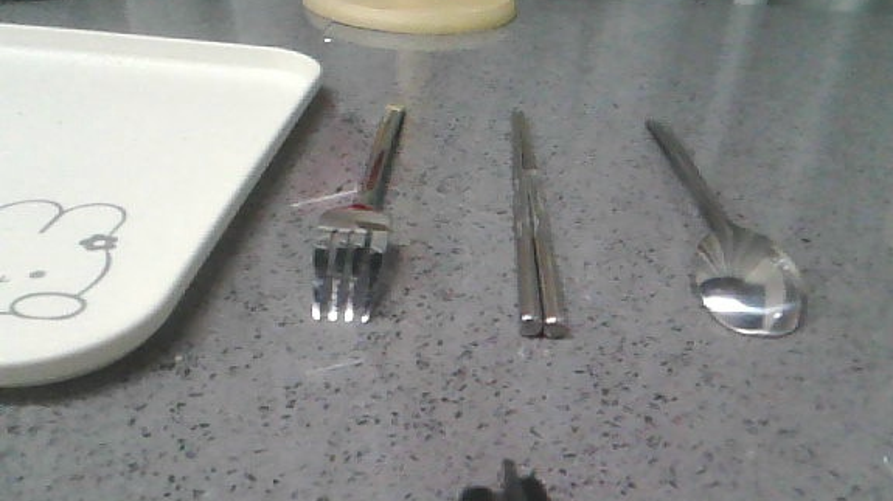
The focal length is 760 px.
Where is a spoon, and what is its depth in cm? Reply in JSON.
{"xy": [750, 286], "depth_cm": 26.4}
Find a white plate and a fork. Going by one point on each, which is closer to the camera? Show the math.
White plate: at (140, 138), depth ≈ 32.4 cm
Fork: at (353, 234), depth ≈ 24.1 cm
Compare the depths: 24.1 < 32.4
Closer to the camera: fork
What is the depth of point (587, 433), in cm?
19.8
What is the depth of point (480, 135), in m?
0.360
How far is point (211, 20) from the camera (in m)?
0.480
